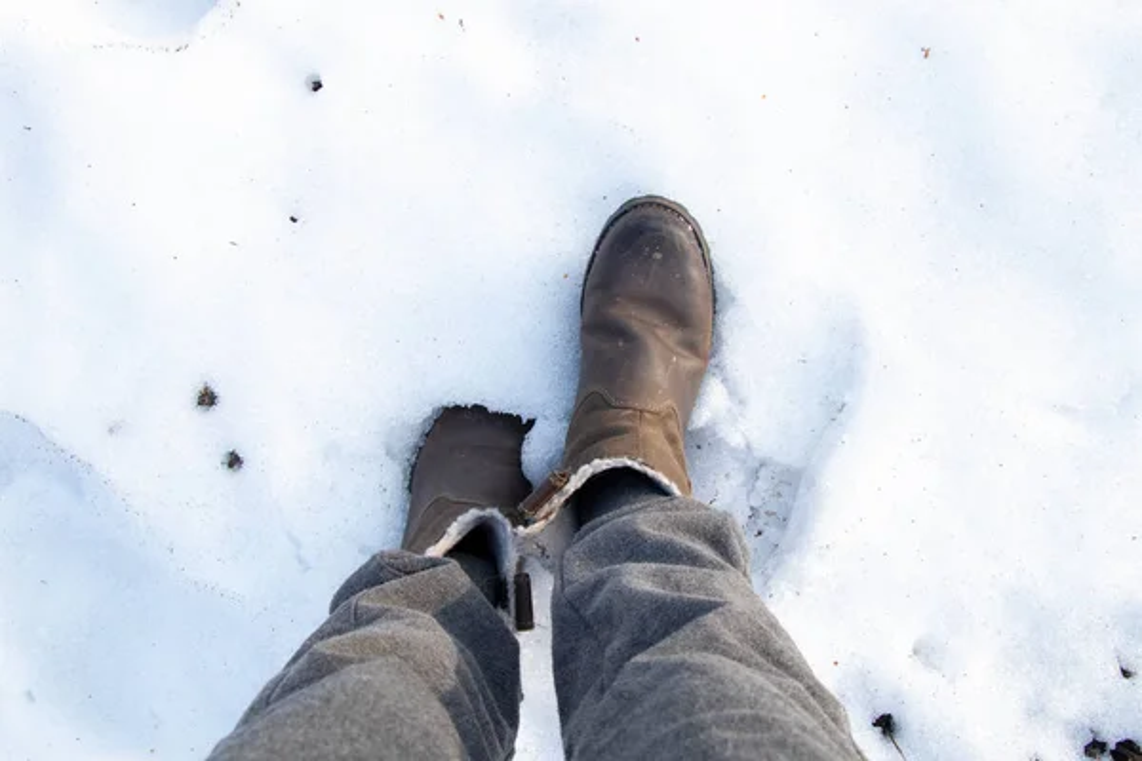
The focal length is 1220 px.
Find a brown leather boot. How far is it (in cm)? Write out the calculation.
Position in the image: (638, 352)
Opposite edges: (543, 524), (672, 204)
Apparent size = sqrt((672 - 543)^2 + (524 - 204)^2) = 345 px
Actual size ≈ 25.0 cm
Distance from the camera = focal length * actual size / apparent size = 1220 * 25.0 / 345 = 88.4 cm
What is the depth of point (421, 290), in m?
0.877
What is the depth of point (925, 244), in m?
0.877
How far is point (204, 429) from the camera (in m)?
0.876
